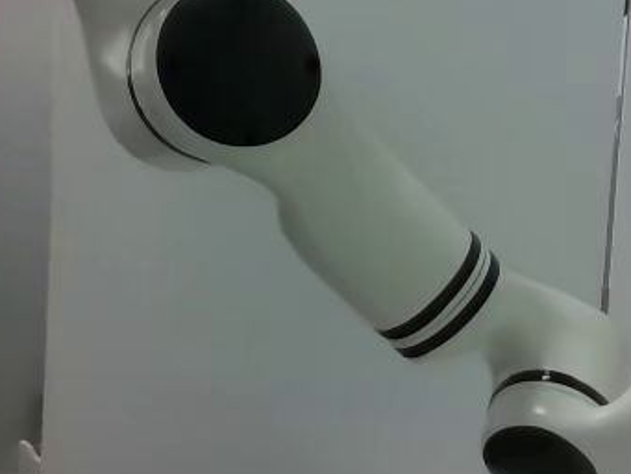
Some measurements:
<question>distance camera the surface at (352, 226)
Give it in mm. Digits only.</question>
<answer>427</answer>
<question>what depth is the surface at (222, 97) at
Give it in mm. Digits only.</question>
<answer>391</answer>
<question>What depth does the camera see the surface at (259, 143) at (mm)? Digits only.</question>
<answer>401</answer>
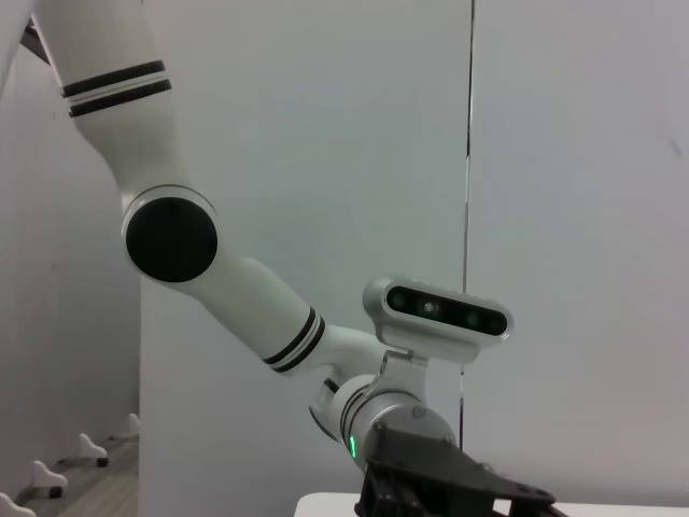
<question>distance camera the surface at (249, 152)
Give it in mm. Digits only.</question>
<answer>744</answer>
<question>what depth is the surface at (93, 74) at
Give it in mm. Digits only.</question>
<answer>407</answer>
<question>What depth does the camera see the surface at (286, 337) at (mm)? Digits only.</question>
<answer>466</answer>
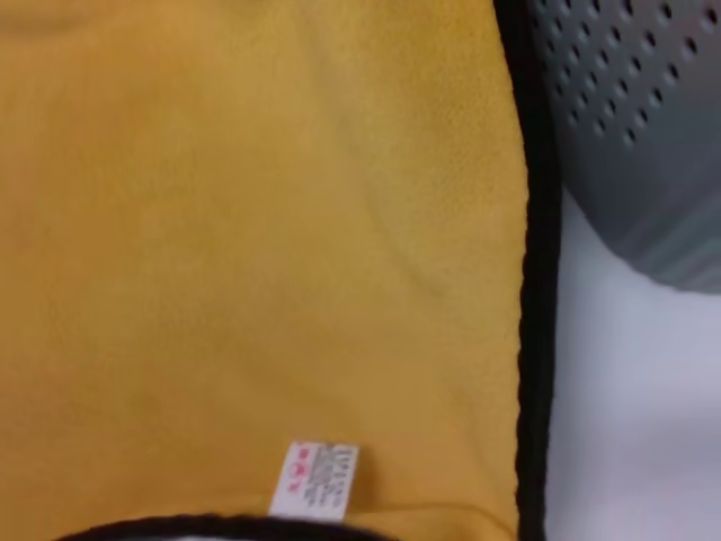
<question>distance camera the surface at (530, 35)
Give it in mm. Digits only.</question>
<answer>247</answer>
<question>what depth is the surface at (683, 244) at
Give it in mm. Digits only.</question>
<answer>216</answer>
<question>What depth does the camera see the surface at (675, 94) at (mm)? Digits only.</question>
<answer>180</answer>
